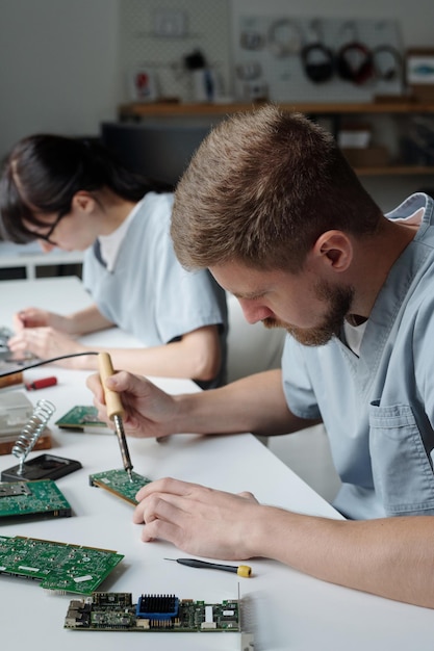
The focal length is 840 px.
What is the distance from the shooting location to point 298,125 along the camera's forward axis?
43.4 inches

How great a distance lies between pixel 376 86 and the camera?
520 cm

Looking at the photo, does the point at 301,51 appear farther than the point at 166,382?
Yes

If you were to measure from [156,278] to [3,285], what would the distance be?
2.62ft

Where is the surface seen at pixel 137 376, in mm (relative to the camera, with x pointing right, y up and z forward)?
(-132, -86, 1403)

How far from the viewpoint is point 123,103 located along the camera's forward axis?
4.80 m

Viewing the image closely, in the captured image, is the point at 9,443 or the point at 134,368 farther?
the point at 134,368

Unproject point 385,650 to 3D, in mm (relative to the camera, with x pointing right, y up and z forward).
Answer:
(169, -325, 838)

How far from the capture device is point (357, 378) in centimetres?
123

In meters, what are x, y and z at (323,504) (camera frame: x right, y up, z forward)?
(0.15, -0.25, 1.15)

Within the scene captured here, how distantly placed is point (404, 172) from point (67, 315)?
3.31 m

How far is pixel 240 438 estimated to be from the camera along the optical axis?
143cm

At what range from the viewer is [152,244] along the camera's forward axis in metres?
2.02

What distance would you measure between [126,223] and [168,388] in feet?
1.81

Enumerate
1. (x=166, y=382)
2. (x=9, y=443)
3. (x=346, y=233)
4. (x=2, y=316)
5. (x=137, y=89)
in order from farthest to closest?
(x=137, y=89) → (x=2, y=316) → (x=166, y=382) → (x=9, y=443) → (x=346, y=233)

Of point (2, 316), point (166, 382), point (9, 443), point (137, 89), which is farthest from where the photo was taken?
point (137, 89)

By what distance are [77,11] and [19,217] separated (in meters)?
3.05

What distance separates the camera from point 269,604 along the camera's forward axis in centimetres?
92

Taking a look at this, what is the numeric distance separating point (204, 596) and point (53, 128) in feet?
13.5

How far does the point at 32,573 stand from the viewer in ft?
3.14

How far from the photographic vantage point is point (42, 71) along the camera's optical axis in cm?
461

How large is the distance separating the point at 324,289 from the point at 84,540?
444 millimetres

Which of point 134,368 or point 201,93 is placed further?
point 201,93
